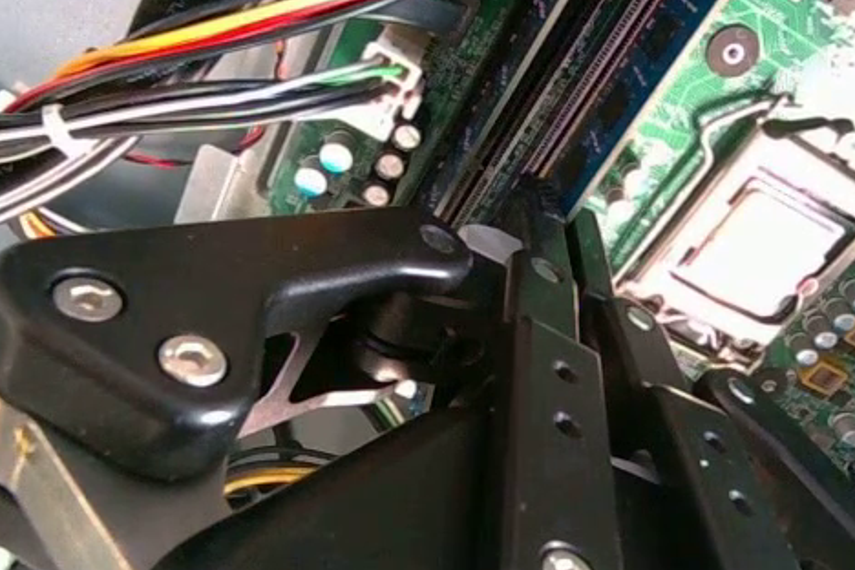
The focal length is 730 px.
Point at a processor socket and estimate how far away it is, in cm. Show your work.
Position in the image: (781, 220)
Endpoints: (678, 334), (846, 149)
Apparent size = √((846 - 678)² + (334 - 149)²) = 250 px
True size ≈ 6.5 cm
Depth = focal length · true size / apparent size = 730 · 6.5 / 250 = 19.0 cm
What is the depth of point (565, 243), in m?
0.148
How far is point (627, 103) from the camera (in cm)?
15.8
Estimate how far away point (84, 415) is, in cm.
6.8
